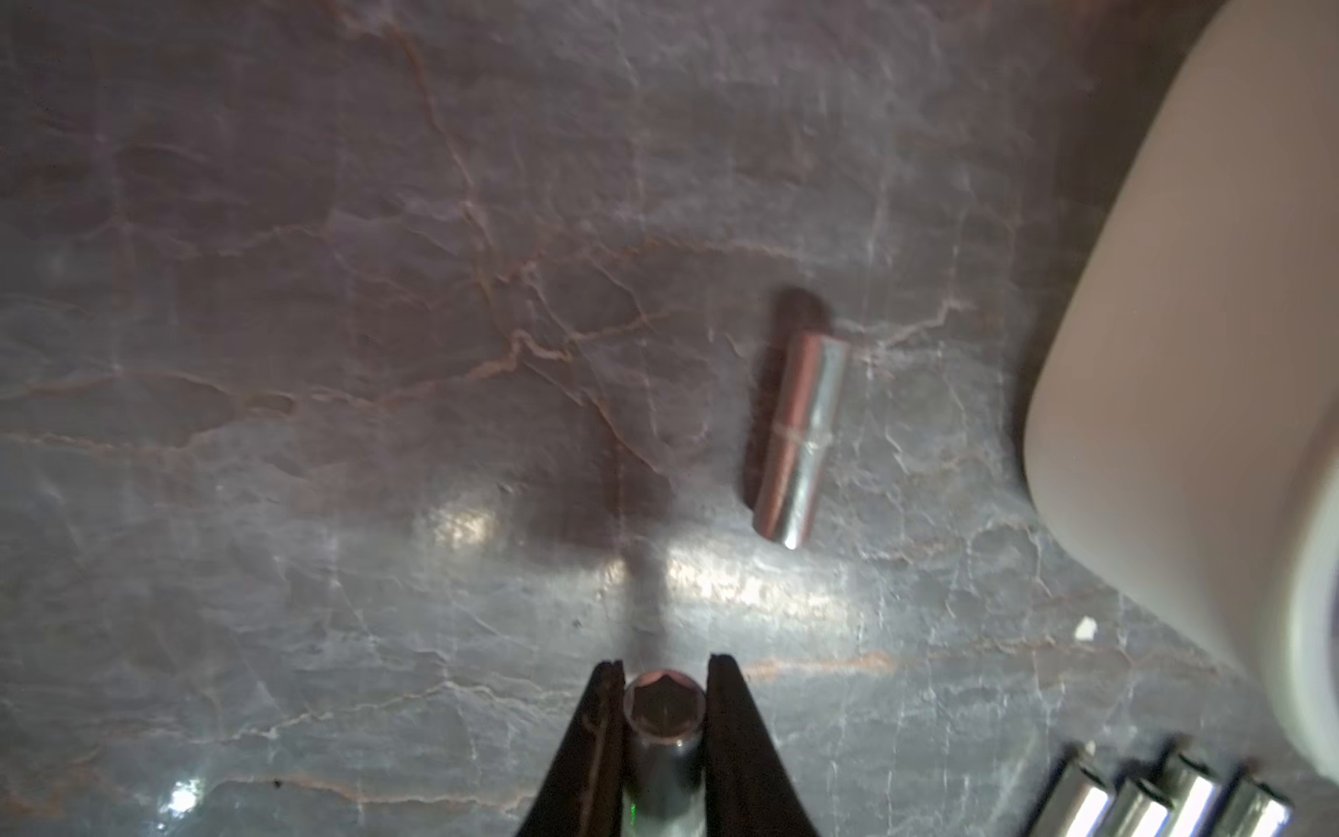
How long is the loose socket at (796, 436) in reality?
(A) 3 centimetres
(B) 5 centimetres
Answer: B
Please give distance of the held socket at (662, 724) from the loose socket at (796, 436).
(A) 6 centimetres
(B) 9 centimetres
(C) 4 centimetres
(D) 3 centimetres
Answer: A
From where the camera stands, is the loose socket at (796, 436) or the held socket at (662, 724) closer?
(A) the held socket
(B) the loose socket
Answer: A
